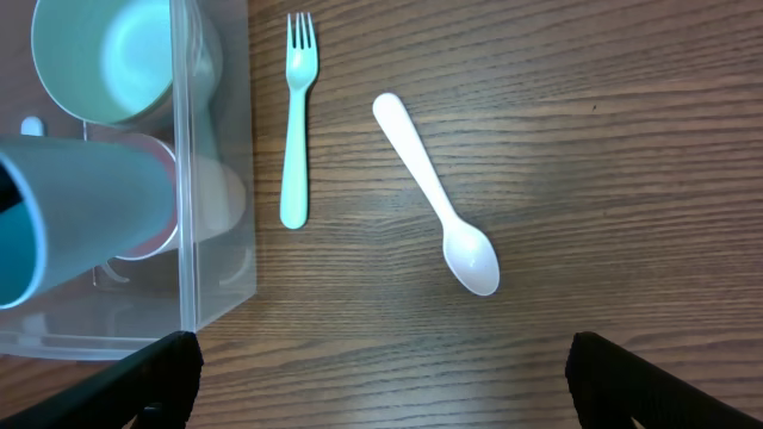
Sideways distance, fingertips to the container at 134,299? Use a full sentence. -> Lining my fingers up with the container at 134,299 takes a sideways move of 0.211 m left.
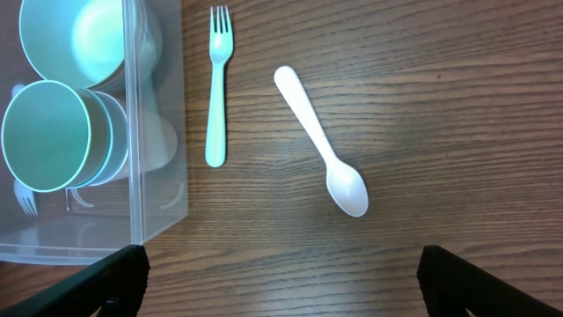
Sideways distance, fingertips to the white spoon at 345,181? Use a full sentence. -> Lining my fingers up with the white spoon at 345,181 takes a sideways move of 0.061 m right.
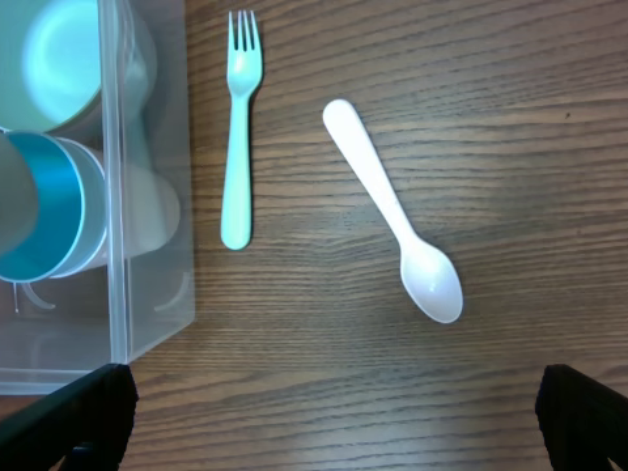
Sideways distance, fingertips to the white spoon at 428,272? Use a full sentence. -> Lining my fingers up with the white spoon at 428,272 takes a sideways move of 0.061 m right.
